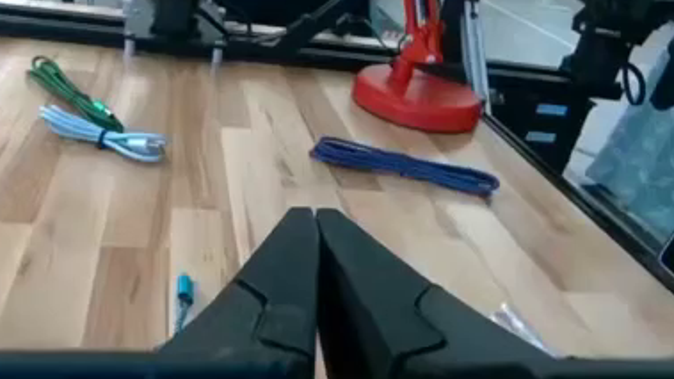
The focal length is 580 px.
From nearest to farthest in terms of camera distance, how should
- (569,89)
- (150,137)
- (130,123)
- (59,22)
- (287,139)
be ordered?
(150,137) < (130,123) < (287,139) < (59,22) < (569,89)

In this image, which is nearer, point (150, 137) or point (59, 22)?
point (150, 137)

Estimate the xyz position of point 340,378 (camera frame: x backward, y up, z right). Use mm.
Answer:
(-85, -27, 0)

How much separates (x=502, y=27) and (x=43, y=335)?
12.983 feet

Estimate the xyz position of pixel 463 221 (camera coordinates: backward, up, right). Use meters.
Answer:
(-0.481, -0.025, 0.099)

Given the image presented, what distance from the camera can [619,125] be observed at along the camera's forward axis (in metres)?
2.838

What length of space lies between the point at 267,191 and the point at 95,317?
0.185 m

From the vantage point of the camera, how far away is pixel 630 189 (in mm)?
2797

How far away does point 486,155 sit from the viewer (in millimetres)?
612

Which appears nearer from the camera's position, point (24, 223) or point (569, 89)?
point (24, 223)

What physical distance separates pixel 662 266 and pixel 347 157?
0.251m

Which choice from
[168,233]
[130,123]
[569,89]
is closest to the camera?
[168,233]

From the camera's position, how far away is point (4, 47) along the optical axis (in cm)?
60.5

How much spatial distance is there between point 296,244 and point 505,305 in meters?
0.334

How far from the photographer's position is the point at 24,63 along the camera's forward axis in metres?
0.576

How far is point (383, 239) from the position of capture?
1.414ft

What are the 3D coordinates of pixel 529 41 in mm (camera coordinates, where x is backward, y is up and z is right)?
(-3603, 900, 1153)

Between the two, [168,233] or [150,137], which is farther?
[150,137]

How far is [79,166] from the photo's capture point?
42.5 cm

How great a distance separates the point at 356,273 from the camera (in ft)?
0.264

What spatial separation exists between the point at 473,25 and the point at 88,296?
0.604 m

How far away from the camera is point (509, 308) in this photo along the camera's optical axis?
0.395 m

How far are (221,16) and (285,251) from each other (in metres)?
0.731
